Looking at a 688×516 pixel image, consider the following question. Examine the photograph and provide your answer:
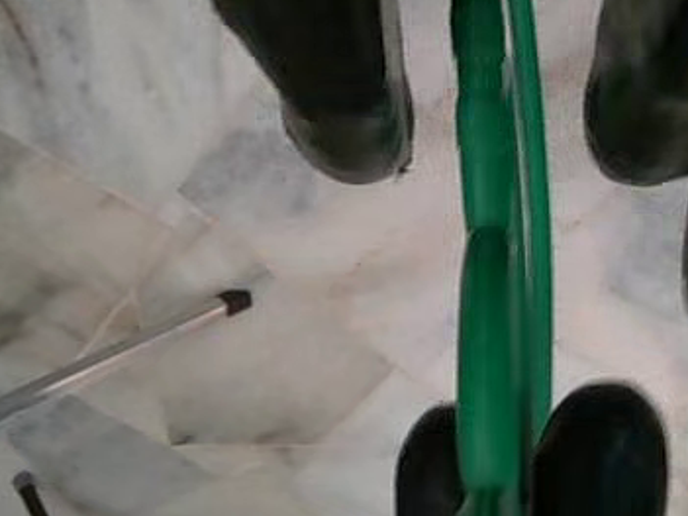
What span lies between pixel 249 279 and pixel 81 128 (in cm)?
23.7

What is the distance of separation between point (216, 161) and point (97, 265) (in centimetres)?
20.7

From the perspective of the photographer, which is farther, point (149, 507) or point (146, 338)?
point (149, 507)

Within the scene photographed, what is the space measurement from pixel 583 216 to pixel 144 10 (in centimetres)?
47.7

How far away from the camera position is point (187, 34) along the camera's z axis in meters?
0.78

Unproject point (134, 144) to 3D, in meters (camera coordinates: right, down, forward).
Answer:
(-0.217, -0.120, 0.846)

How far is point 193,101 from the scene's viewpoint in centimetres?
80.8

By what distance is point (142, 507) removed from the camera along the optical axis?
42.91 inches

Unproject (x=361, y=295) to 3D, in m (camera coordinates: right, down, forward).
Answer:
(0.021, 0.041, 0.871)

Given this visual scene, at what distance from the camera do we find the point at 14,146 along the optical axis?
88.0 cm

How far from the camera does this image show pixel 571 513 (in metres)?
0.08

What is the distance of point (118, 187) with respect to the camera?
0.88 m

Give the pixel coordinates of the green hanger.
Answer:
(471, 97)

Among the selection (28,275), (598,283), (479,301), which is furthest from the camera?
(28,275)

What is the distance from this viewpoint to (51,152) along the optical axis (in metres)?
0.87

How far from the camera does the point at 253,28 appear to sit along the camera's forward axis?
83 millimetres

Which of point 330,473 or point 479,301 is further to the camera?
point 330,473
